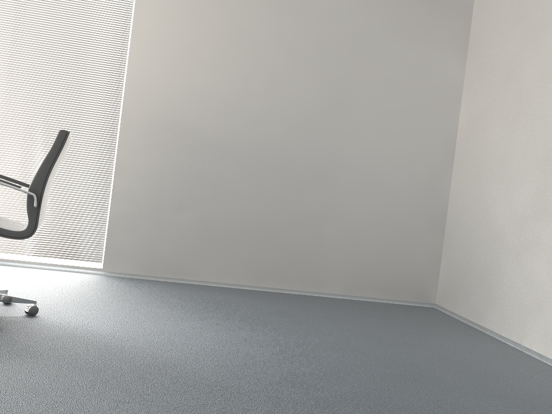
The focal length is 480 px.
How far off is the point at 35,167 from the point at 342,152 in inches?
106

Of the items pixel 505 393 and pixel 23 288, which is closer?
pixel 505 393

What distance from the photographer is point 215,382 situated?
6.76ft

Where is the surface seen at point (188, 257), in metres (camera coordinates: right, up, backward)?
(-0.77, -0.45, -4.25)

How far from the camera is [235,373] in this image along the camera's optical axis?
219cm

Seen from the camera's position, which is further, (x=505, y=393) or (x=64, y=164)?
(x=64, y=164)

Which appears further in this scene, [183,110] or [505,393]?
[183,110]

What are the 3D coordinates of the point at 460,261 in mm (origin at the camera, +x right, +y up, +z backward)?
(1641, -486, -4250)

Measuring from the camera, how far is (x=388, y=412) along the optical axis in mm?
1975

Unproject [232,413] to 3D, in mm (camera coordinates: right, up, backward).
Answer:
(-164, -770, -1781)

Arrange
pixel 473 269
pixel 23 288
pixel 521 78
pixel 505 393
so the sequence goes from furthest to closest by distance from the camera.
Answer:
pixel 473 269
pixel 521 78
pixel 23 288
pixel 505 393

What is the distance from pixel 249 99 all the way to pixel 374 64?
4.01ft

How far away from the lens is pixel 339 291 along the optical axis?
4453mm

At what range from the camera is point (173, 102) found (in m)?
4.20

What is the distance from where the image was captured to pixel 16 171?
161 inches

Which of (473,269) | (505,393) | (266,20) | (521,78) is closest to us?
(505,393)

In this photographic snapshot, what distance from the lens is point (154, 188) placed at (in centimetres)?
420

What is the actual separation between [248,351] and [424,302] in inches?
101

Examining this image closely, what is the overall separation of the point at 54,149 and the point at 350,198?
106 inches

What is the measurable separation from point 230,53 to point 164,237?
1.74 metres

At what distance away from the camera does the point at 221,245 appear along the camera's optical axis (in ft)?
14.1

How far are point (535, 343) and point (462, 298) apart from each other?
3.13 feet

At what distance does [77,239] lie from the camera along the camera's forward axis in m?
4.18
